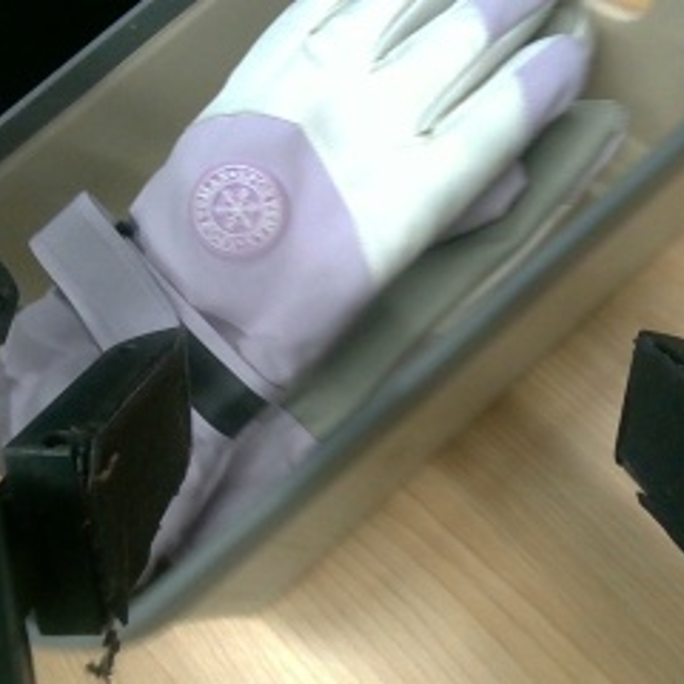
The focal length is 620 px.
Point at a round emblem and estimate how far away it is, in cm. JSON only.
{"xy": [237, 192], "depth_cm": 19.2}
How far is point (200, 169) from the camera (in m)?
0.195
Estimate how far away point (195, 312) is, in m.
0.188
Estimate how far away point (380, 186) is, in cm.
18.6
